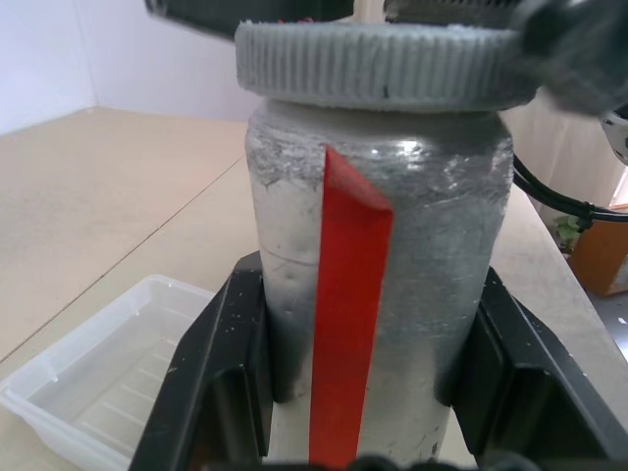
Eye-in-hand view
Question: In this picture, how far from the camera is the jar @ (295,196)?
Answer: Its depth is about 0.058 m.

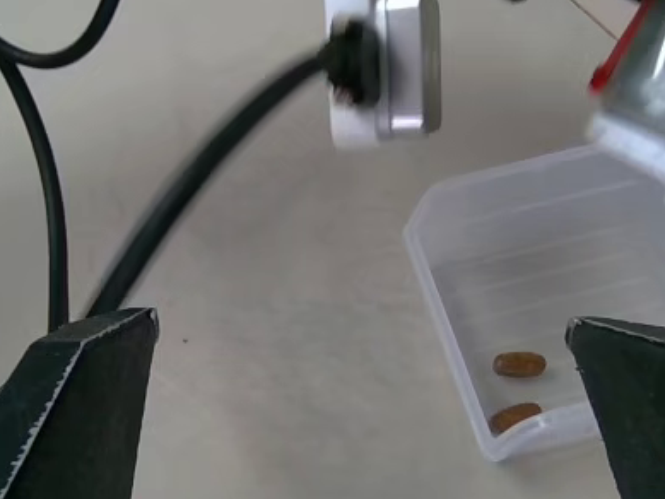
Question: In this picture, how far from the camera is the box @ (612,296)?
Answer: Its depth is about 0.268 m.

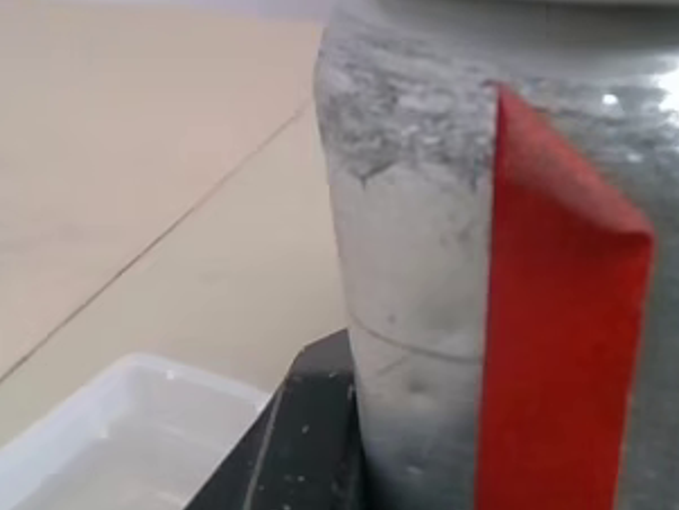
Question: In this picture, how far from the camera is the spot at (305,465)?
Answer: Its depth is about 0.068 m.

